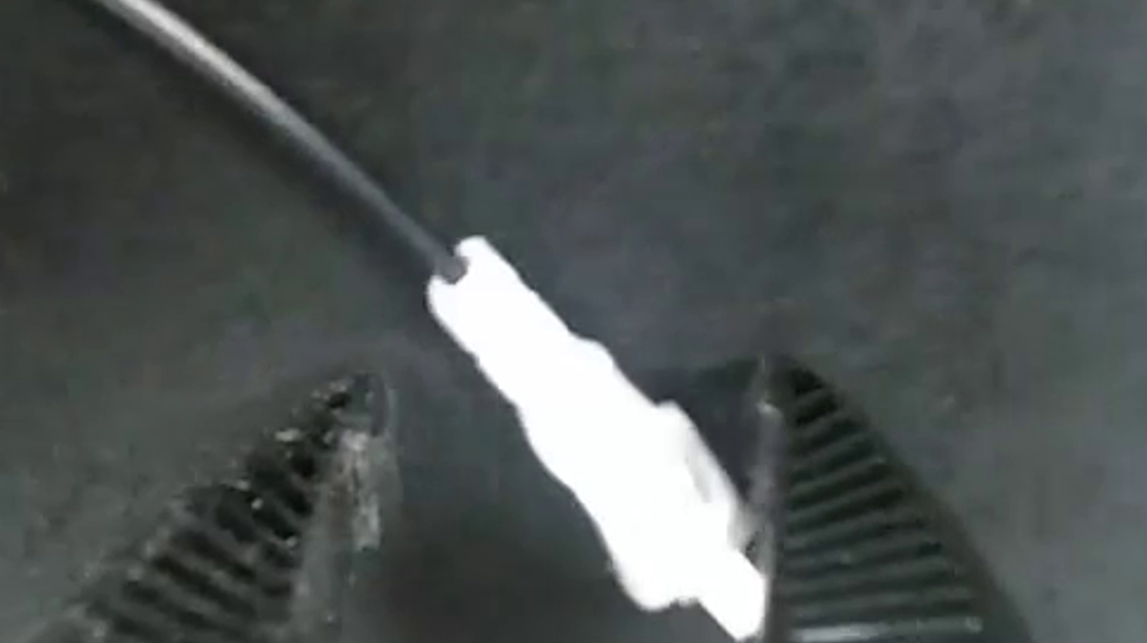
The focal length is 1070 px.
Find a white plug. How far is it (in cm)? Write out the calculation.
Pixel: (632, 459)
Opposite edges: (557, 474), (658, 403)
Size in pixels = √((658 - 557)² + (474 - 403)²) = 123 px
Real size ≈ 1.4 cm
Distance = focal length · real size / size in pixels = 1070 · 1.4 / 123 = 12.2 cm
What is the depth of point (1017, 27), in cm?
9.7
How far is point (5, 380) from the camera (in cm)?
12.0
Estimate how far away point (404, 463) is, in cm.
12.3
